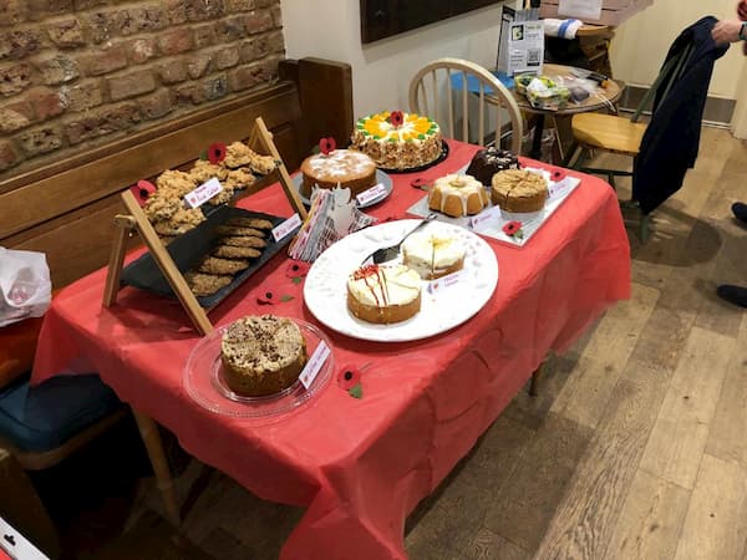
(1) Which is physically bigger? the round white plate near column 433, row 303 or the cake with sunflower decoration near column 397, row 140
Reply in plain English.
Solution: In real life, the round white plate.
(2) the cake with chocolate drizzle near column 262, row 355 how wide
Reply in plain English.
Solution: About 0.14 m, judging by the image.
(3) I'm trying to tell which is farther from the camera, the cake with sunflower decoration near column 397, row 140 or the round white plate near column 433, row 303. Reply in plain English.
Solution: The cake with sunflower decoration is further away.
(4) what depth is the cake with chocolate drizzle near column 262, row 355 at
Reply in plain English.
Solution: Depth: 1.35 m.
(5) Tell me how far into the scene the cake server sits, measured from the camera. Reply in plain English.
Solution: Depth: 1.67 m.
